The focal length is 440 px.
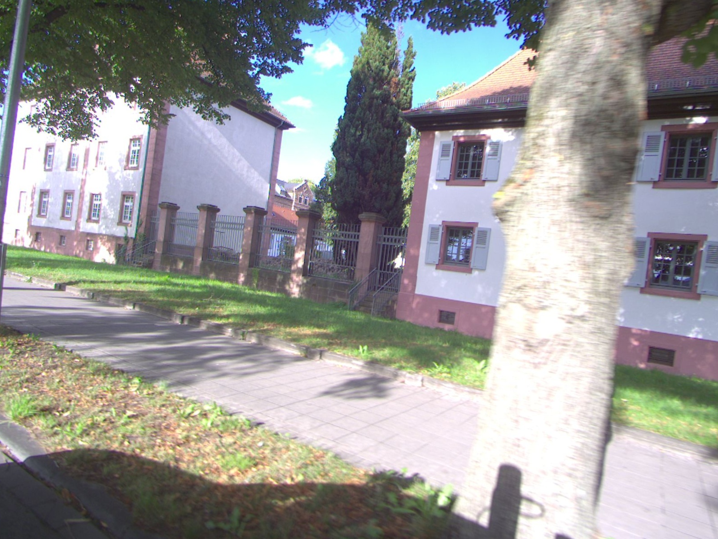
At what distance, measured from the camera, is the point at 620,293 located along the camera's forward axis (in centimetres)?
178

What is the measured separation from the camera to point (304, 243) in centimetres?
1928

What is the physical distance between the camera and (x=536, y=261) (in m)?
1.87

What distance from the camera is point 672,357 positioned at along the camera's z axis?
11.6 metres

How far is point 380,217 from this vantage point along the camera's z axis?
680 inches

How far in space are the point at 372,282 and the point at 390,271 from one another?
224 cm

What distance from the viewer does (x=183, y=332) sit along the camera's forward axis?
8.08m

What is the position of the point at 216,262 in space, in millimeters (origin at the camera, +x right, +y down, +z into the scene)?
(-7085, -330, 22616)

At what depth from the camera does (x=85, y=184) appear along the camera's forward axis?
101ft

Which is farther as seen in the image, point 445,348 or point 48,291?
point 48,291

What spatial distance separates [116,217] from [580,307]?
31.1 m

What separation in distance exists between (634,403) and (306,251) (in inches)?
592

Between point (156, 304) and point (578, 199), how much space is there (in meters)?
9.86

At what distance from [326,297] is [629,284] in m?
16.8

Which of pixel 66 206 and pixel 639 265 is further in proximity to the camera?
pixel 66 206

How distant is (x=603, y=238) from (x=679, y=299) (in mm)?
12498

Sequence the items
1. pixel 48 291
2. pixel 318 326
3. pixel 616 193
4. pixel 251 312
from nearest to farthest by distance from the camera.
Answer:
pixel 616 193 < pixel 318 326 < pixel 251 312 < pixel 48 291

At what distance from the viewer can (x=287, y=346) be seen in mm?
7409

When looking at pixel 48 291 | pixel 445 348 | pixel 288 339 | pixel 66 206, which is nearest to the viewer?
pixel 288 339

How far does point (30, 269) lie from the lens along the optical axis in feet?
49.1

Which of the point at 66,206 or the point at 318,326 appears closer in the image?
the point at 318,326

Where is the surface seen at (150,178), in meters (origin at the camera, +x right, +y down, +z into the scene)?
(-12.00, -5.06, 26.46)

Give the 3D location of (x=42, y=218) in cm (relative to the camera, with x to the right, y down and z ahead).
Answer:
(-2319, -355, 3404)
